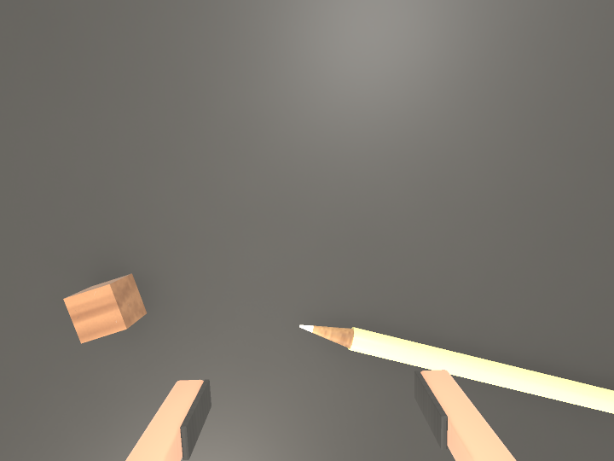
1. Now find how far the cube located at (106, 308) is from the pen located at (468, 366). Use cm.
About 13 centimetres
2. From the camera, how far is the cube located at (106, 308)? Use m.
About 0.12 metres
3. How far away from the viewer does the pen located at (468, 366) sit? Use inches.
About 5 inches
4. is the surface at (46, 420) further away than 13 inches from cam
No
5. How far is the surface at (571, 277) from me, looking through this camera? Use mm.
About 145 millimetres
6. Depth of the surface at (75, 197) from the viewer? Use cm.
About 14 centimetres
